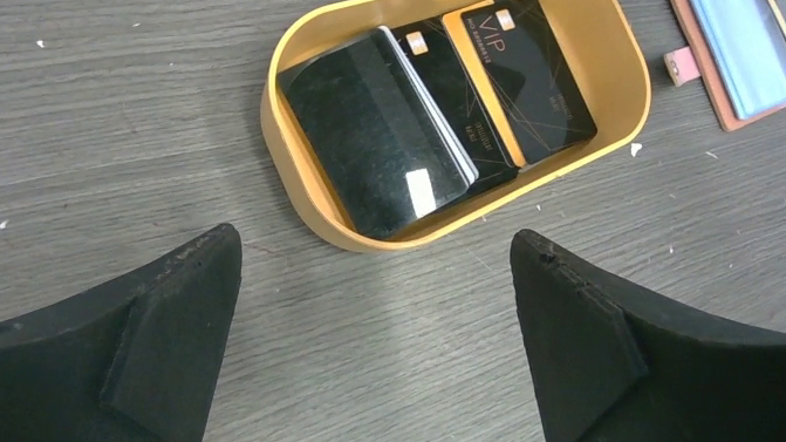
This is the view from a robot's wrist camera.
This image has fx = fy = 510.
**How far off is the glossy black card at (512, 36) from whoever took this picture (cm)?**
26.5 cm

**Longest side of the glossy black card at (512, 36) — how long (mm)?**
84 mm

